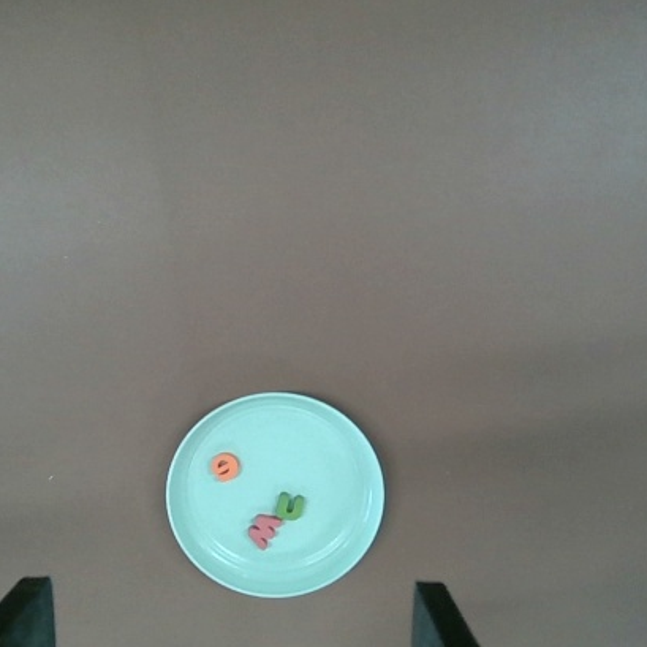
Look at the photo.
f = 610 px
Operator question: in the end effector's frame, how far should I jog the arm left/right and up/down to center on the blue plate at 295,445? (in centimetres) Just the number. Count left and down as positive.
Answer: (-2.9, 5.4)
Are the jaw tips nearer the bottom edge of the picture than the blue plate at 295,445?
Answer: yes
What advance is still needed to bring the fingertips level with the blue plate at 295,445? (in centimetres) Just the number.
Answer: 39.9
